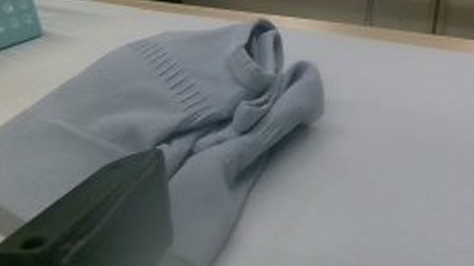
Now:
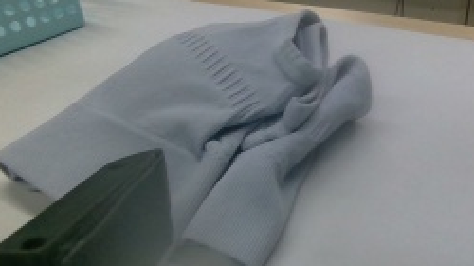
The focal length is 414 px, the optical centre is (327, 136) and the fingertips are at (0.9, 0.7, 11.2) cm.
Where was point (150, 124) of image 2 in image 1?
[100, 129]
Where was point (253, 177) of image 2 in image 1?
[202, 179]
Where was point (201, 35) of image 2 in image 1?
[155, 42]
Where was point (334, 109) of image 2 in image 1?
[285, 112]
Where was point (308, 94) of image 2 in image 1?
[259, 98]
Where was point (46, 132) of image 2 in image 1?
out of view
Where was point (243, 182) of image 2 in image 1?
[192, 183]
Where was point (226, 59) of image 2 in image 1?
[179, 65]
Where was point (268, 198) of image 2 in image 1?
[217, 199]
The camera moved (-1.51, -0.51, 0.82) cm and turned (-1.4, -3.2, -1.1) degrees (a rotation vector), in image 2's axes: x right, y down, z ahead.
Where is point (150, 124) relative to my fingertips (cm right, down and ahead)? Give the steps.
Match in image 1: (100, 129)
Lens distortion: small
Without the rotation = (100, 129) rotated by (1.4, 3.2, 1.1) degrees = (129, 115)
Shift in x = 129 − 150 = -21 px
Pixels from centre = 129 − 327 = -198 px
Depth = (focal length × move right − pixels from centre × move ahead) / shift = (414 × (-1.51) − (-198) × 0.82) / (-21) = (-625.14 − (-162.36)) / (-21) = -462.78 / (-21) = 22.0 cm
Right of the camera = (x − centre x) × depth / focal length = (150 − 327) × 22.0 / 414 = -9.4 cm
Down from the camera = (y − centre y) × depth / focal length = (124 − 136) × 22.0 / 414 = -0.6 cm
Offset = (right, down, depth) − fingertips = (-9.4, -0.6, 22.0) − (0.9, 0.7, 11.2) = (-10.3, -1.3, 10.8) cm
Between the fingers? no
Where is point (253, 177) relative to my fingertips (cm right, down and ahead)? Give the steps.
Match in image 1: (202, 179)
Lens distortion: small
Without the rotation = (202, 179) rotated by (1.4, 3.2, 1.1) degrees = (226, 166)
Shift in x = 226 − 253 = -27 px
Pixels from centre = 226 − 327 = -101 px
Depth = (focal length × move right − pixels from centre × move ahead) / shift = (414 × (-1.51) − (-101) × 0.82) / (-27) = (-625.14 − (-82.82)) / (-27) = -542.32 / (-27) = 20.1 cm
Right of the camera = (x − centre x) × depth / focal length = (253 − 327) × 20.1 / 414 = -3.6 cm
Down from the camera = (y − centre y) × depth / focal length = (177 − 136) × 20.1 / 414 = 2.0 cm
Offset = (right, down, depth) − fingertips = (-3.6, 2.0, 20.1) − (0.9, 0.7, 11.2) = (-4.5, 1.3, 8.9) cm
Between the fingers? no
